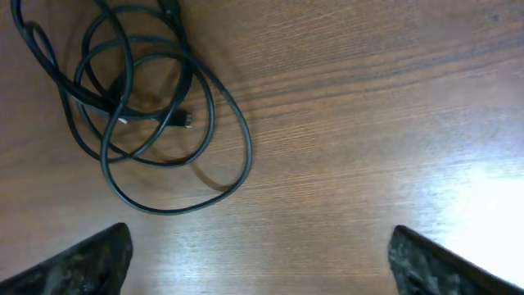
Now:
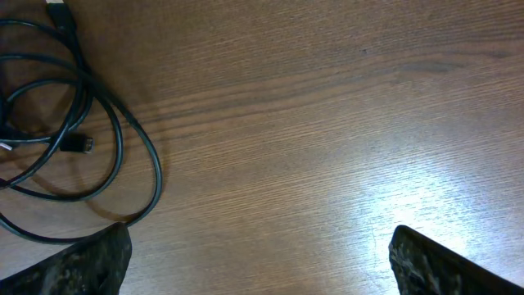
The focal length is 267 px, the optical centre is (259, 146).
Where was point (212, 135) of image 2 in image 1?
[303, 115]
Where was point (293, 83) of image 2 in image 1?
[397, 59]
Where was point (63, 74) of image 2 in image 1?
[167, 56]
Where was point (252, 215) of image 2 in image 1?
[339, 199]
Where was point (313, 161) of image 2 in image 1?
[413, 148]
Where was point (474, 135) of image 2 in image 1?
out of view
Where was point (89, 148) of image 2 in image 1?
[189, 123]
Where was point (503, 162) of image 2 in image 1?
out of view
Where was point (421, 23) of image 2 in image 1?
out of view
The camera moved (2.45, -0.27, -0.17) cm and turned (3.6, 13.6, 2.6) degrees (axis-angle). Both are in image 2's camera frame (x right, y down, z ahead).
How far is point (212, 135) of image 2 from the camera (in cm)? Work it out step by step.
Same point in image 1: (303, 115)
Lens distortion: small
Without the rotation = (303, 115) rotated by (-3.6, -13.6, -2.6) degrees = (238, 132)
Shift in x = 238 - 212 = 26 px
Pixels from centre = 238 - 259 = -21 px
Depth = (focal length * move right - pixels from centre * move ahead) / shift = (267 * 2.45 - (-21) * (-0.17)) / 26 = (654.15 - 3.57) / 26 = 650.58 / 26 = 25.0 cm
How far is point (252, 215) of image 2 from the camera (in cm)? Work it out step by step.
Same point in image 1: (339, 199)
Lens distortion: small
Without the rotation = (339, 199) rotated by (-3.6, -13.6, -2.6) degrees = (277, 212)
Shift in x = 277 - 252 = 25 px
Pixels from centre = 277 - 259 = 18 px
Depth = (focal length * move right - pixels from centre * move ahead) / shift = (267 * 2.45 - 18 * (-0.17)) / 25 = (654.15 - (-3.06)) / 25 = 657.21 / 25 = 26.3 cm
